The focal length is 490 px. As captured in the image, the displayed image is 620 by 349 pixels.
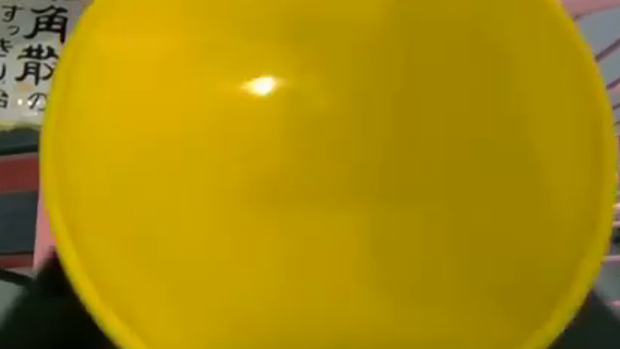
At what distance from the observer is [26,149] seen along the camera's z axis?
39.7 cm

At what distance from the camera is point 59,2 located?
39.8 cm

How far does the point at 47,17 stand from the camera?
1.295ft

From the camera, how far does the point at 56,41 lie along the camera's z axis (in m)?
0.391
